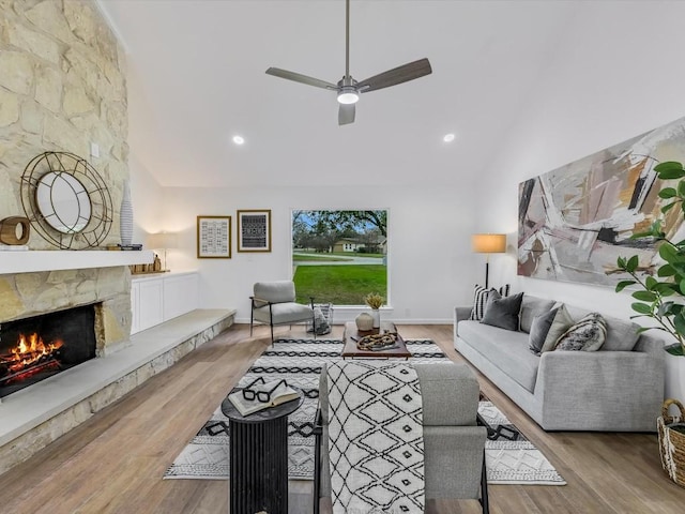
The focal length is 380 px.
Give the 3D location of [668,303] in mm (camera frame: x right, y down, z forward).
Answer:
(1929, 276, 2268)

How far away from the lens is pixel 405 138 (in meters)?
5.71

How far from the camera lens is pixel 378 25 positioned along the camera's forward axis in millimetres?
4090

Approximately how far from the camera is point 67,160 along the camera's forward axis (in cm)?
335

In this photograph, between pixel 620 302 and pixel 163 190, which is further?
pixel 163 190

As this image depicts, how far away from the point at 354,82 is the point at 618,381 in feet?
9.79

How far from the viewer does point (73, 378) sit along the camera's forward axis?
3.15m

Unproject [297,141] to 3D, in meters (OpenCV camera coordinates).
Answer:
(-0.69, -1.74, 5.79)

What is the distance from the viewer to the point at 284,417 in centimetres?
184

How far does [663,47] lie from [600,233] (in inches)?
58.6

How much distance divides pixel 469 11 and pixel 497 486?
425 centimetres

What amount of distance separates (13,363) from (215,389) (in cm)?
158

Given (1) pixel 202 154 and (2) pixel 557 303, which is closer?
(2) pixel 557 303

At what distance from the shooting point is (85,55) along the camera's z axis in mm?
3537

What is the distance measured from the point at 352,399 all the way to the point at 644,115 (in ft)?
10.7

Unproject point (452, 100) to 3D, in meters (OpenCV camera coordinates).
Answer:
(1.44, -2.05, 5.02)

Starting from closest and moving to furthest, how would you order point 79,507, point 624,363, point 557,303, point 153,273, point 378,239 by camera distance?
point 79,507 < point 624,363 < point 557,303 < point 153,273 < point 378,239

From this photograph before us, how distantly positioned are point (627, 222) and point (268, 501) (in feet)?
11.0

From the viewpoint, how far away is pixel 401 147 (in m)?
5.89

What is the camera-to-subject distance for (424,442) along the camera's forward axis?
164cm

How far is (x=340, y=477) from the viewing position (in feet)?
5.41

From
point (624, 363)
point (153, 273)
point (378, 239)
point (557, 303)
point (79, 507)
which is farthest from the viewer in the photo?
point (378, 239)

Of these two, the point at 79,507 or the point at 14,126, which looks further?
the point at 14,126
